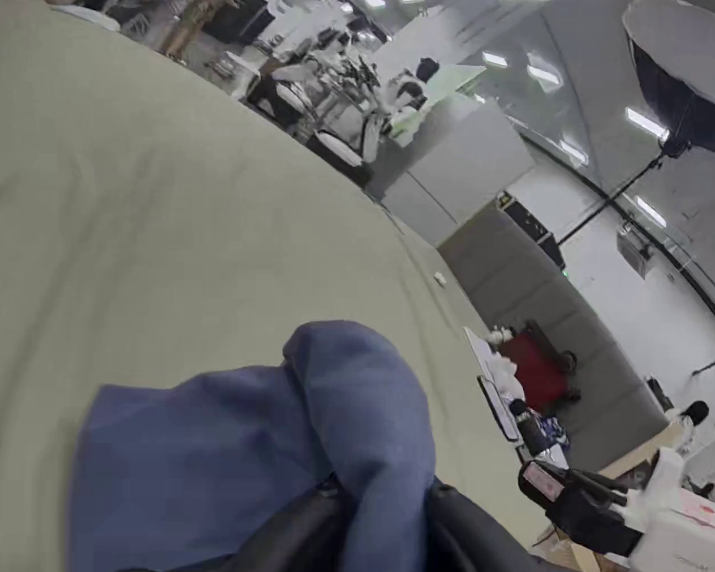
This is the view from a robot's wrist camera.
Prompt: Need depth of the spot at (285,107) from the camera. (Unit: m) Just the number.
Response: 3.14

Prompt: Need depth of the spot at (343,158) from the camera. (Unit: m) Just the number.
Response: 2.82

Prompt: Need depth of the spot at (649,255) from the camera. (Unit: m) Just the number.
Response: 4.64

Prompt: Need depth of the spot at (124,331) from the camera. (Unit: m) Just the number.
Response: 0.18

